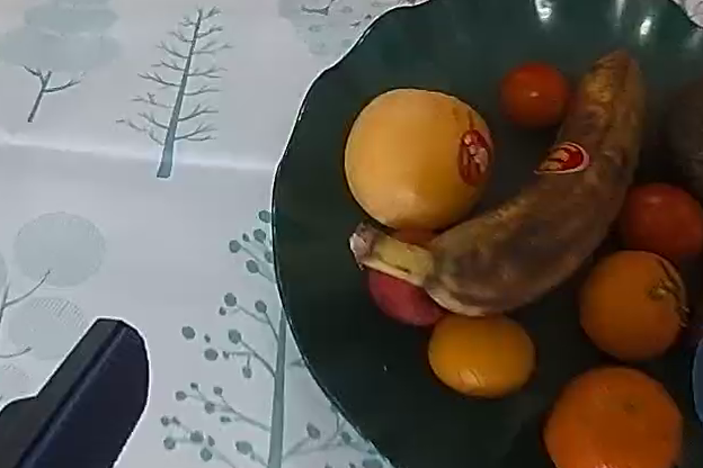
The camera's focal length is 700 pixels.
1. What width must the gripper clear to close on the yellow fruit seen at (419, 149) (centimeters)? Number only.
5.2
2. What's the depth to the tomato seen at (664, 219) (centimeters)? Number only.
24.8
3. Give the depth of the yellow fruit seen at (419, 149) relative to the camera. Answer in centimeters. Number only.
24.2
